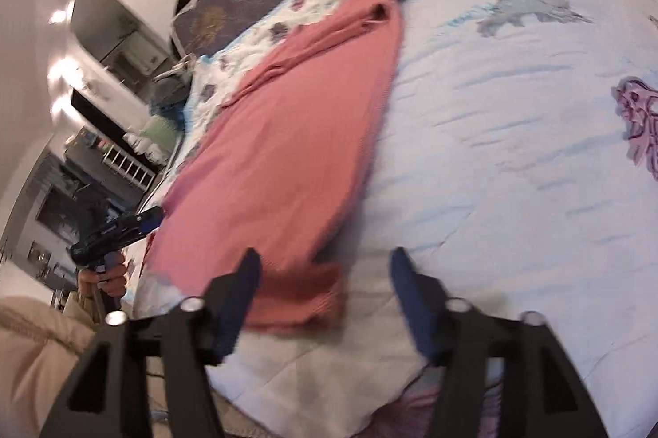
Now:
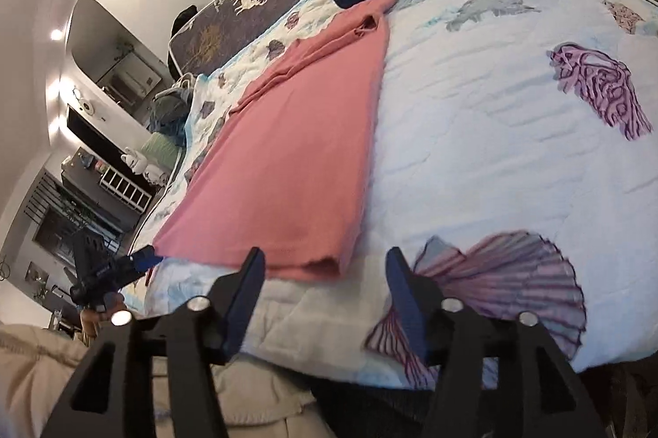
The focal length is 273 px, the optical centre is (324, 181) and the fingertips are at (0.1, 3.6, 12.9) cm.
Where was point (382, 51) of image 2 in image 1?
[394, 49]
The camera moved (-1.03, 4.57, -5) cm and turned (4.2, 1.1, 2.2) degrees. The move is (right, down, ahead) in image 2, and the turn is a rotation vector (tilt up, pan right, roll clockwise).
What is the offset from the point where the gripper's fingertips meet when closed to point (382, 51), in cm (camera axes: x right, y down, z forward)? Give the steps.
Same point in image 1: (394, 49)
Lens distortion: too large to triangulate
Estimated depth ≈ 27.8 cm
Right of the camera ≈ 6.5 cm
Down from the camera ≈ -14.7 cm
From the fingertips = (right, down, depth) − fingertips = (6.5, -14.7, 27.8) − (0.1, 3.6, 12.9) = (6.4, -18.3, 14.9) cm
Between the fingers? no
